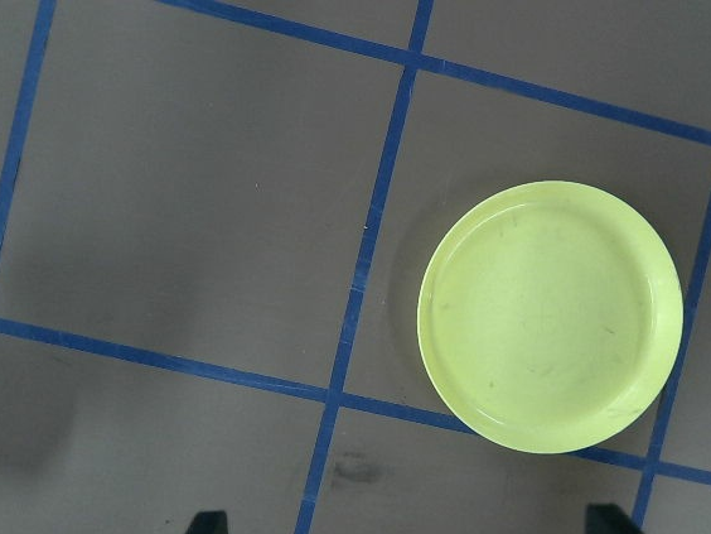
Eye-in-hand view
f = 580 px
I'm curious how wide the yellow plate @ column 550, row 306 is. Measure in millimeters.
183 mm
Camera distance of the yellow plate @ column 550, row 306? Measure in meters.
0.407 m
